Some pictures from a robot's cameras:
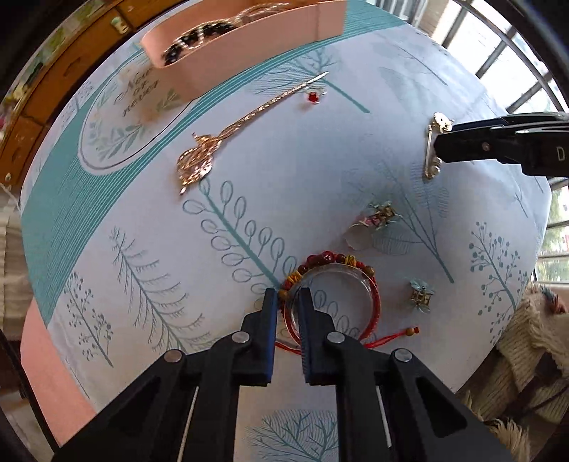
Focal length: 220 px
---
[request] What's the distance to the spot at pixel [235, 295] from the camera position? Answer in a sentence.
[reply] Seen from the camera, the spot at pixel [235, 295] lies at a depth of 134 mm.
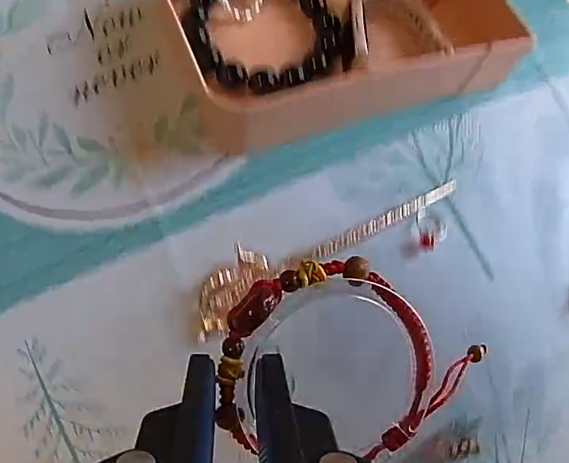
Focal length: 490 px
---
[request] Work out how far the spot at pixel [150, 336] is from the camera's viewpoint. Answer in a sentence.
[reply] The spot at pixel [150, 336] lies at roughly 206 mm from the camera.
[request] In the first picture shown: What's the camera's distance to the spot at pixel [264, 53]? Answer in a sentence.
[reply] The spot at pixel [264, 53] is at a depth of 138 mm.
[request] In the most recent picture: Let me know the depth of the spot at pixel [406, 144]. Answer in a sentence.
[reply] The depth of the spot at pixel [406, 144] is 250 mm.
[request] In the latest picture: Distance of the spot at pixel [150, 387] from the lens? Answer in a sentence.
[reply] The distance from the camera to the spot at pixel [150, 387] is 200 mm.
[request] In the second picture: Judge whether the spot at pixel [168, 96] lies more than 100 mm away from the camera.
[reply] Yes
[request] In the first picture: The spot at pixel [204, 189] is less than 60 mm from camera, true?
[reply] No
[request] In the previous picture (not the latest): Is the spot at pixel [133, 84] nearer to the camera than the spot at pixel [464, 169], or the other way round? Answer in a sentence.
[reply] Between the spot at pixel [133, 84] and the spot at pixel [464, 169], the nearer to the camera turns out to be the spot at pixel [464, 169].
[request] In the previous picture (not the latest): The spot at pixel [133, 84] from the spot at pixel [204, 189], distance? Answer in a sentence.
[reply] The distance from the spot at pixel [133, 84] to the spot at pixel [204, 189] is 195 mm.
